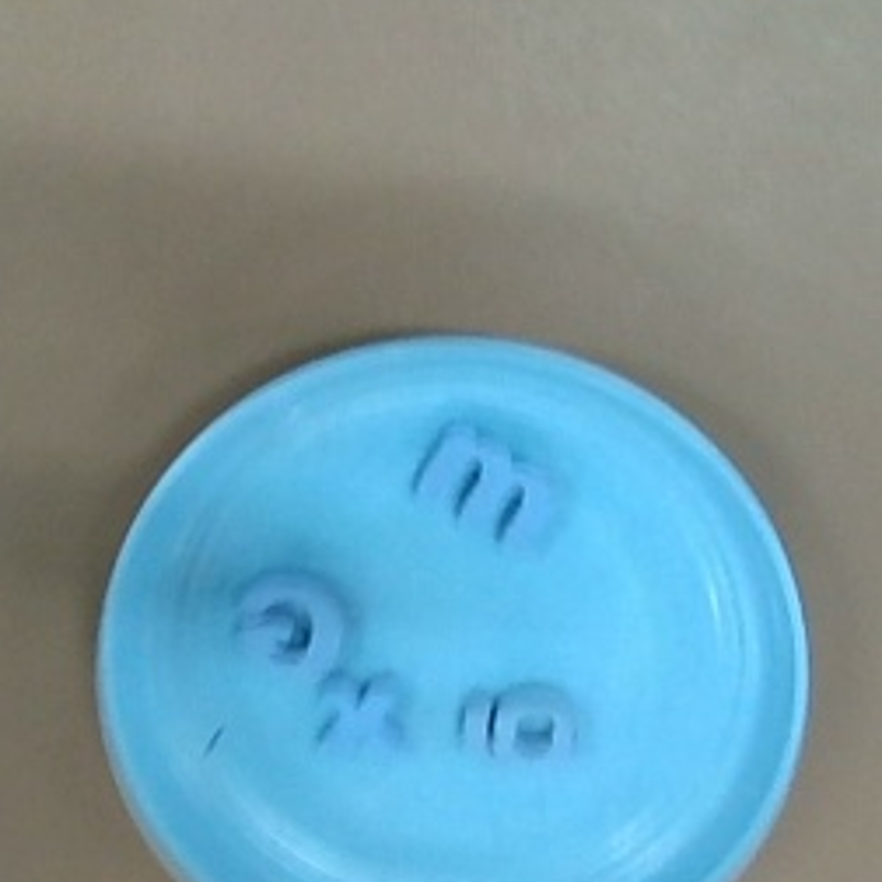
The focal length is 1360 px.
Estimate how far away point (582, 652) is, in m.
0.393
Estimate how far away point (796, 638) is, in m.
0.367
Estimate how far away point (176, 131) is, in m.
0.363
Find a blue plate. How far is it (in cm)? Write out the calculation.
Pixel: (456, 645)
Opposite edges: (99, 668), (806, 668)
Span in pixels = 806 − 99 = 707 px
Real span ≈ 19.7 cm
Distance from the camera = focal length × real span / span in pixels = 1360 × 19.7 / 707 = 37.9 cm
